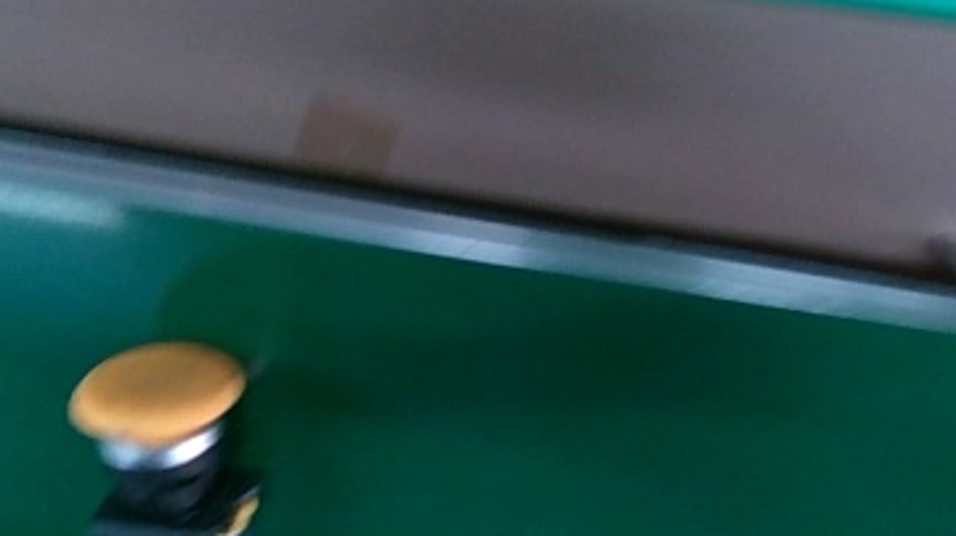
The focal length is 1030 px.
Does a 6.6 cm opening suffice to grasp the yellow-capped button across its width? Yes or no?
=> yes
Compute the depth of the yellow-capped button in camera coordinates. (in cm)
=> 26.3
